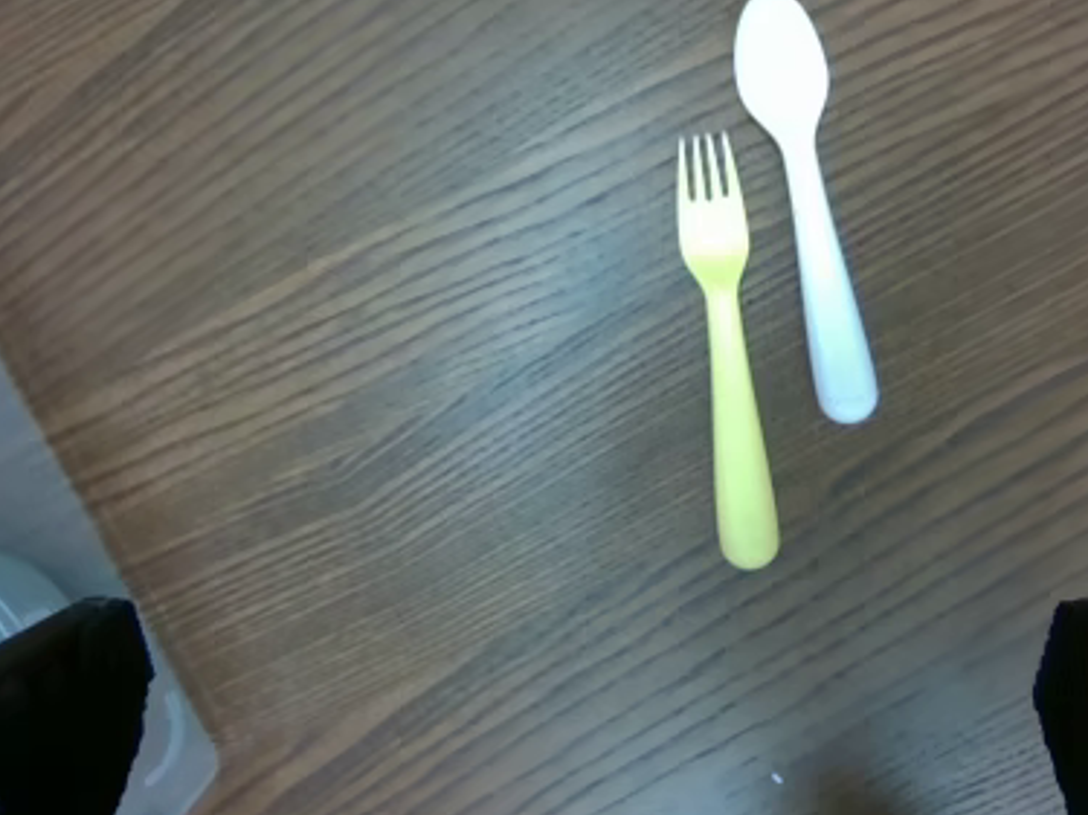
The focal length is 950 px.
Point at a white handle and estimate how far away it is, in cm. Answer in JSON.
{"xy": [834, 323], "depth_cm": 34.5}
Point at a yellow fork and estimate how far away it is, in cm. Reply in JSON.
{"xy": [712, 213], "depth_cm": 35.1}
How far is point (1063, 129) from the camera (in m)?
0.345
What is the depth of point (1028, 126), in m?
0.346
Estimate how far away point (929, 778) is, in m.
0.349
